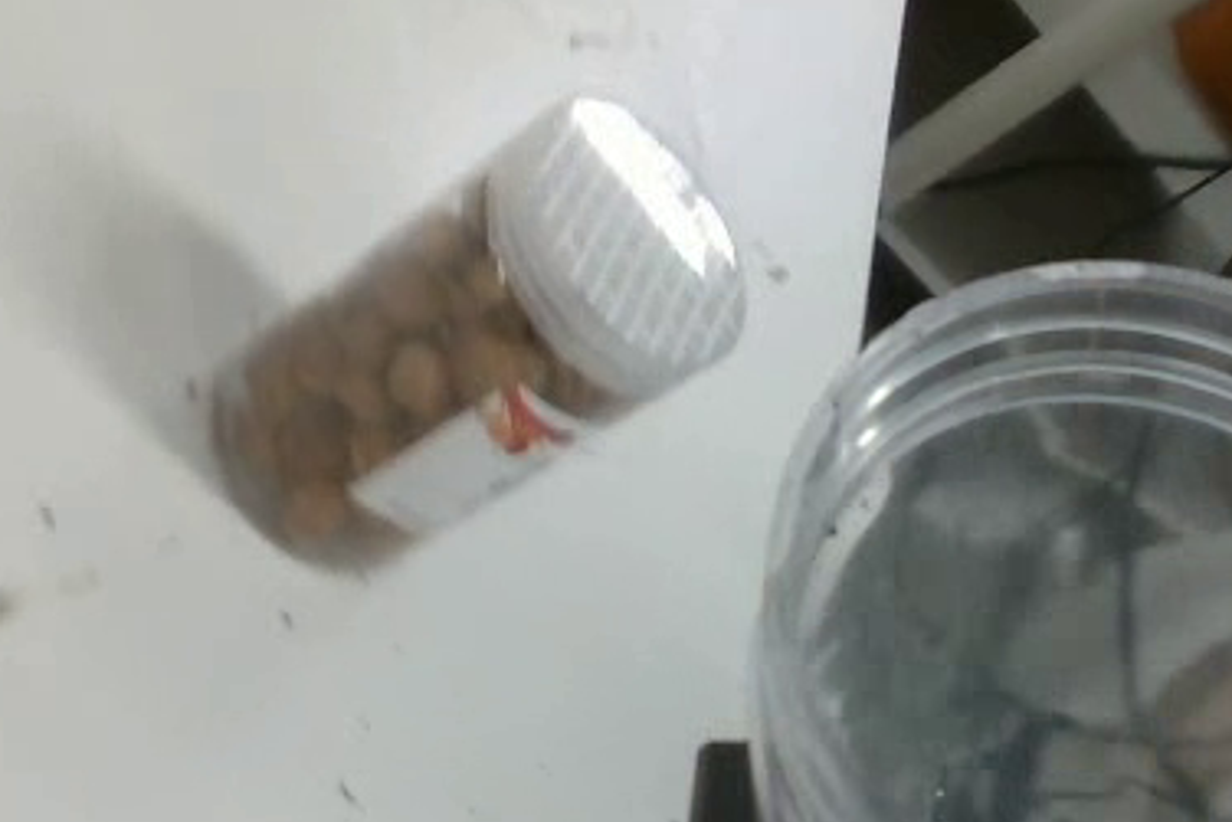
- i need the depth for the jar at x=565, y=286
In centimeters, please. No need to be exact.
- Roughly 41 centimeters.
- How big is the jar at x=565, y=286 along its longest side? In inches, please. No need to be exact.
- Roughly 5 inches.
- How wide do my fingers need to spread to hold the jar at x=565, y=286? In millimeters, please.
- Roughly 60 millimeters.
